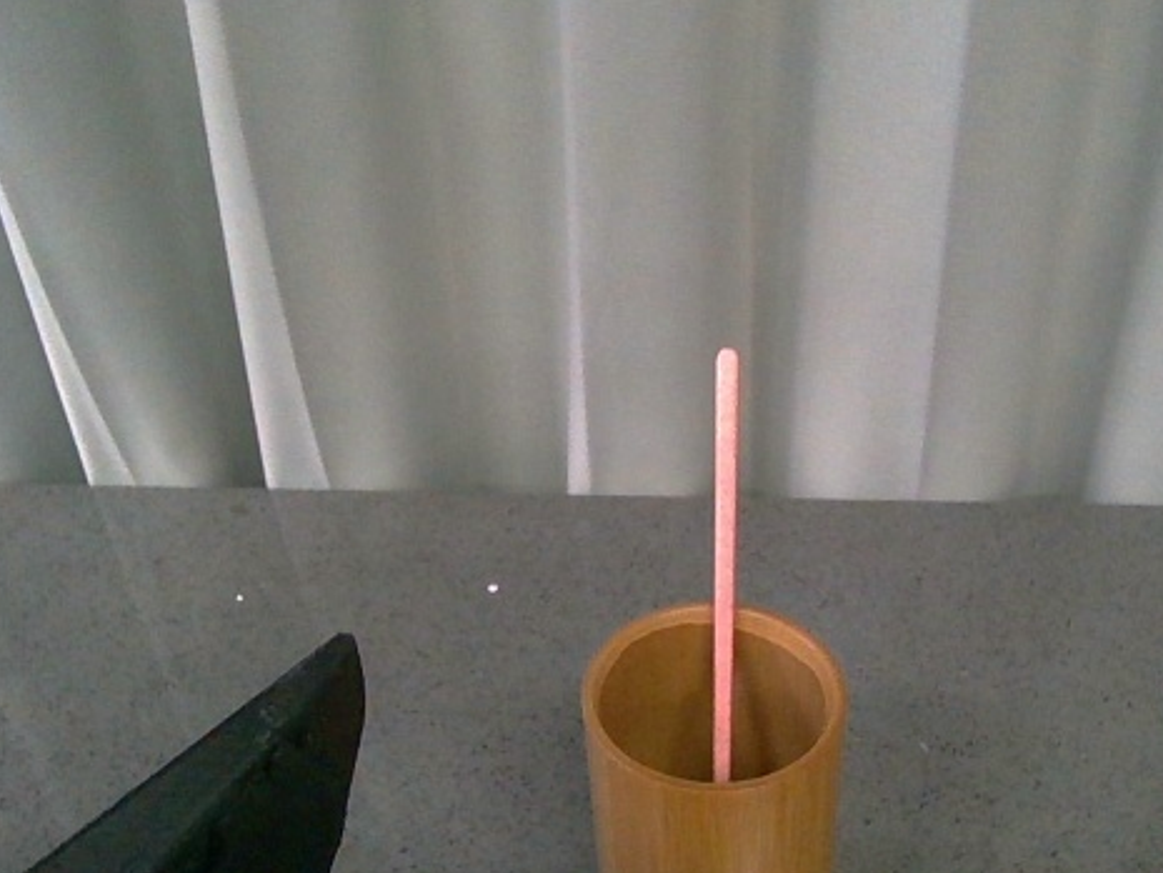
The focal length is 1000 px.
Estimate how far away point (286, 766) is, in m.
0.083
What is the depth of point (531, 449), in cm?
67.9
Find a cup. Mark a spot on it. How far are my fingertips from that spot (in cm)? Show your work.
Where the fingertips would meet: at (750, 664), depth ≈ 10.0 cm
Cup: at (711, 871), depth ≈ 29.7 cm
Ahead = object depth − fingertip depth = 29.7 − 10.0 = 19.7 cm
Right of the fingertips ≈ 0.4 cm
Down from the fingertips ≈ 10.6 cm
Straight-line distance = √(ahead² + right² + down²) = √(19.7² + 0.4² + 10.6²) = 22.4 cm
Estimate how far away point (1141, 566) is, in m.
0.581
